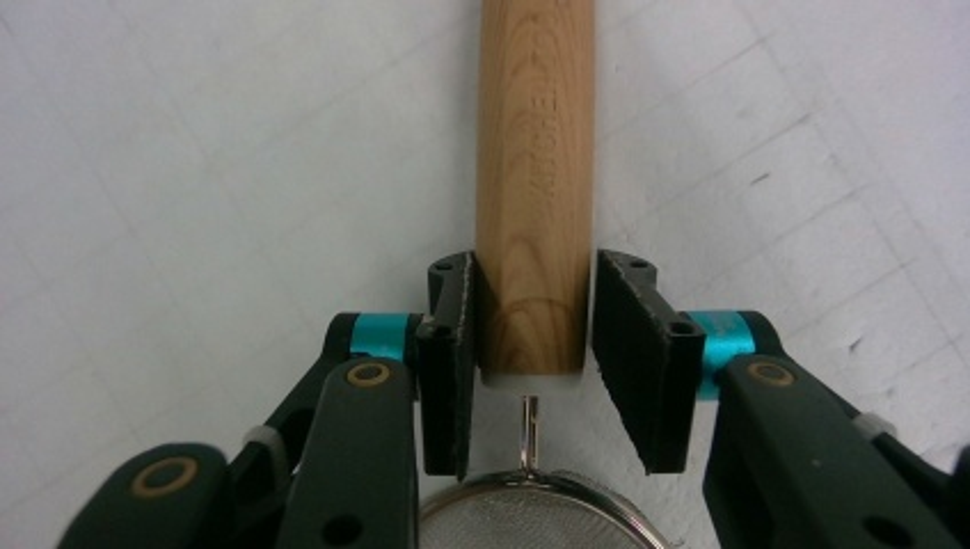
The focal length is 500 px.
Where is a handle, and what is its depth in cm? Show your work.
Pixel: (536, 30)
Opposite edges: (479, 192), (589, 192)
Size in pixels = 589 - 479 = 110 px
True size ~ 1.9 cm
Depth = focal length * true size / size in pixels = 500 * 1.9 / 110 = 8.6 cm
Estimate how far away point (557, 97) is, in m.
0.085
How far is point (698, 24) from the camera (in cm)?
10.8
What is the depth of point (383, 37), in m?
0.110
